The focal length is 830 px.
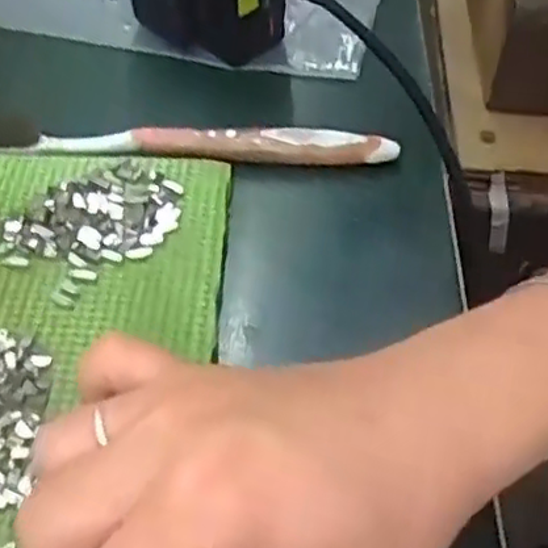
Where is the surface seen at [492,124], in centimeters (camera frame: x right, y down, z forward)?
(10.3, -7.1, 38.7)

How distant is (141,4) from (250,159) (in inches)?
4.68

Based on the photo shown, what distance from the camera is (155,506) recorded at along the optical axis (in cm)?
18.3

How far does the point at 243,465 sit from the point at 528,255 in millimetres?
251

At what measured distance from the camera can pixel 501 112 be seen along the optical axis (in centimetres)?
39.0

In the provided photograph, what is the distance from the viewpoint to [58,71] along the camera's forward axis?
414 millimetres

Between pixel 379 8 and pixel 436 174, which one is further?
pixel 379 8

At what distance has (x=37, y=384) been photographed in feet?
0.901

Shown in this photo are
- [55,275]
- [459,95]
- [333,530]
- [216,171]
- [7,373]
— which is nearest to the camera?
[333,530]

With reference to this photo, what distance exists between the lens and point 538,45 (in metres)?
0.365

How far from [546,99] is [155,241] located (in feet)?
0.652

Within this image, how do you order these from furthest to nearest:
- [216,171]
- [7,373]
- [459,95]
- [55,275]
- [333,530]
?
[459,95], [216,171], [55,275], [7,373], [333,530]

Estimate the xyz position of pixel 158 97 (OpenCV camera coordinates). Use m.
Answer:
(-0.058, -0.088, 0.409)

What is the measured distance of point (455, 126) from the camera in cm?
38.7

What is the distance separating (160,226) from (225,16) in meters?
0.129

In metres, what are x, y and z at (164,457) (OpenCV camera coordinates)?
(-0.025, 0.042, 0.189)

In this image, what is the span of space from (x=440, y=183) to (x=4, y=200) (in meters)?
0.182

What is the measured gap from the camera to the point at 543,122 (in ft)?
1.271

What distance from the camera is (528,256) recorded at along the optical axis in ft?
1.296

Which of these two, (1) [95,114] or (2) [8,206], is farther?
(1) [95,114]

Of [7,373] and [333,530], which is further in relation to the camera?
[7,373]

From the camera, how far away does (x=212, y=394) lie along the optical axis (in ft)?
0.685
